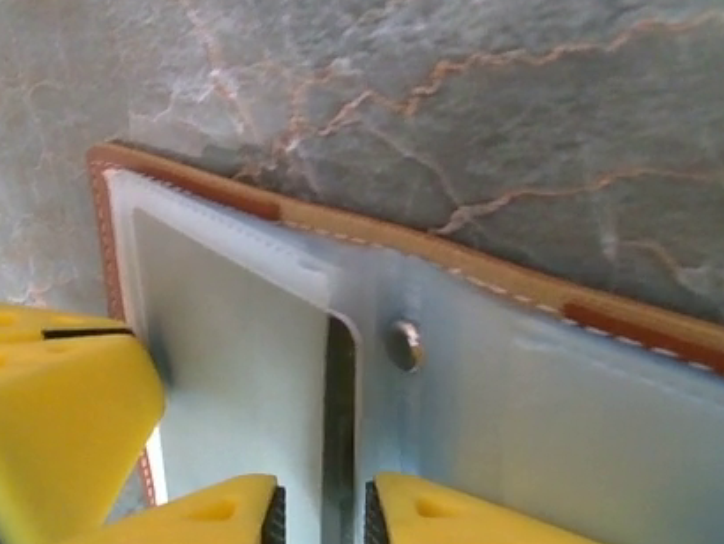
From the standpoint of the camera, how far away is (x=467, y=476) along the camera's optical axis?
0.286ft

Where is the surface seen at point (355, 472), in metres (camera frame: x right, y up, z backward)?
(-0.001, -0.028, -0.099)

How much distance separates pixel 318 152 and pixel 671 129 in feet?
0.15

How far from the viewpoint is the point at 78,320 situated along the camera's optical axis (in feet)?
0.42

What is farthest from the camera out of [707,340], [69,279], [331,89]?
[69,279]

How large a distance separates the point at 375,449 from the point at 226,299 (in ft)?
0.11

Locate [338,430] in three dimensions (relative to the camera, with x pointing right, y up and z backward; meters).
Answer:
(-0.003, -0.022, -0.098)

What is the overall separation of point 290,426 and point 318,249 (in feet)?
0.10

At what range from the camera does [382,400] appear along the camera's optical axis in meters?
0.09

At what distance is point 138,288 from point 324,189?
0.184 feet

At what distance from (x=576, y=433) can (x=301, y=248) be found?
1.65 inches

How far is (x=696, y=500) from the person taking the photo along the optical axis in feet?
0.22

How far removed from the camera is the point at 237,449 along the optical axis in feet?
0.39

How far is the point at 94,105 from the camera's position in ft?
0.42

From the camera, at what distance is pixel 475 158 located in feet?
0.25

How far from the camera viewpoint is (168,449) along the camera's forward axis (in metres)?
0.14

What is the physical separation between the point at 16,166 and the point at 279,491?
0.12m

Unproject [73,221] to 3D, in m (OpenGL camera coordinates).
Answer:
(-0.067, 0.012, -0.155)

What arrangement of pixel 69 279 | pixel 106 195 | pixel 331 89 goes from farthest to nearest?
1. pixel 69 279
2. pixel 106 195
3. pixel 331 89

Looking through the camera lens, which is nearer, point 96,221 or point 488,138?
point 488,138

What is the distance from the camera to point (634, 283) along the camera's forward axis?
68 millimetres

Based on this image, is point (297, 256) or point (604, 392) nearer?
point (604, 392)
